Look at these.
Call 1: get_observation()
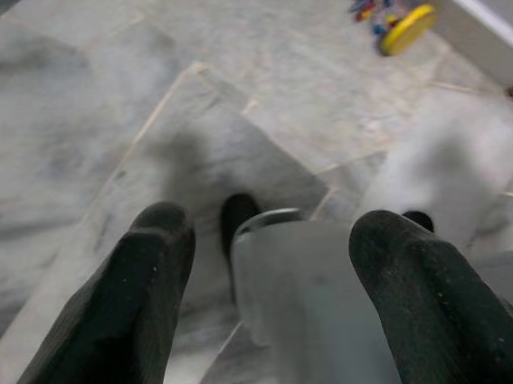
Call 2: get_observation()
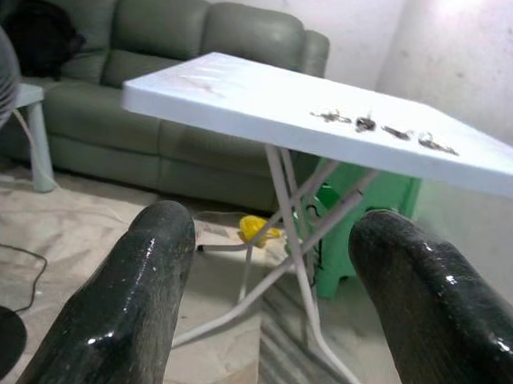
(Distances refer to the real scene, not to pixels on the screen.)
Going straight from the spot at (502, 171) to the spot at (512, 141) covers 18.1 inches.
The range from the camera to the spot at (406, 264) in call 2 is 3.0 inches.
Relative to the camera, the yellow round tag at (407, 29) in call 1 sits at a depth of 22.2 inches.
